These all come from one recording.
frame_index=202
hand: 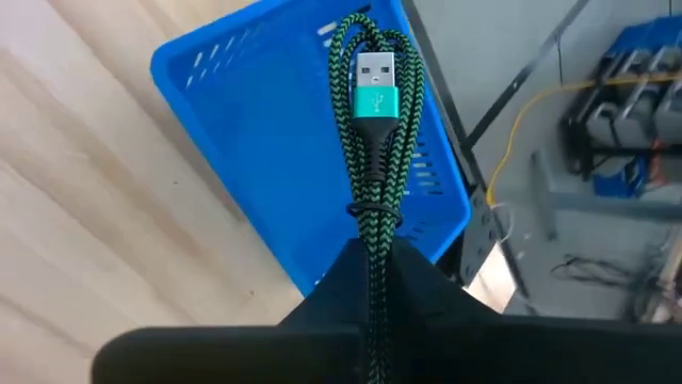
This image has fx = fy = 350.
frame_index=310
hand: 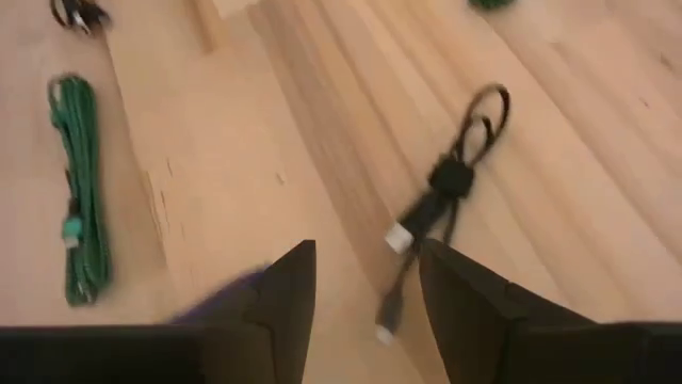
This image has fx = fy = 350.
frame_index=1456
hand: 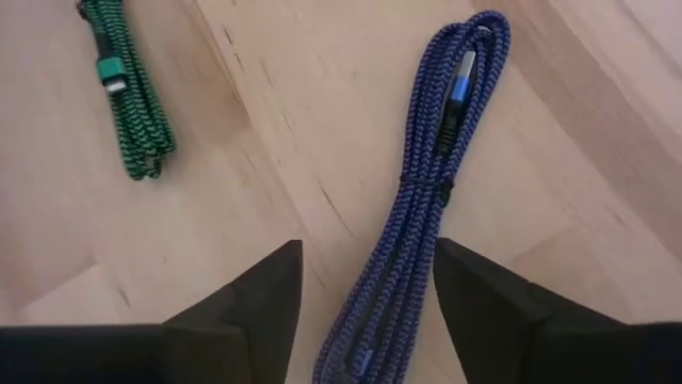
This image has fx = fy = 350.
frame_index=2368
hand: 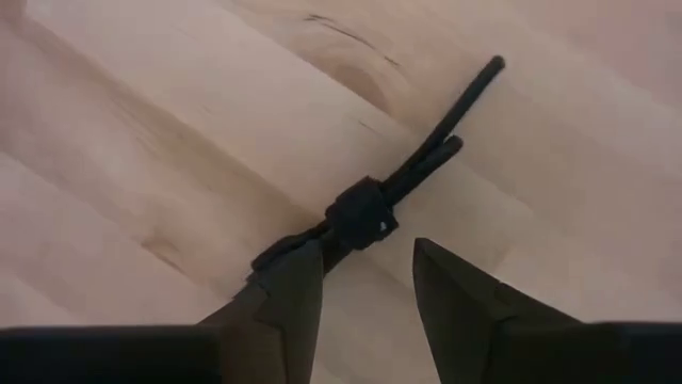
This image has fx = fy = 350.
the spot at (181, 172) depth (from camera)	5.1 in
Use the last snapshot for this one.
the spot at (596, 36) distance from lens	4.0 in
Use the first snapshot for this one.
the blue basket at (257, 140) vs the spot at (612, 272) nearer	the blue basket at (257, 140)
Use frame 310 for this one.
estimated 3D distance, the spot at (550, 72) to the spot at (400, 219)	5.1 in
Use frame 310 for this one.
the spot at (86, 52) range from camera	11.2 in
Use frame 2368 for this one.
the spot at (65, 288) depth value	5.9 in
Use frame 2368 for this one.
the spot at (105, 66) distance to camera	5.0 in
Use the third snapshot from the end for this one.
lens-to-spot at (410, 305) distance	7.3 in
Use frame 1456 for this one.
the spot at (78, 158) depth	6.6 in
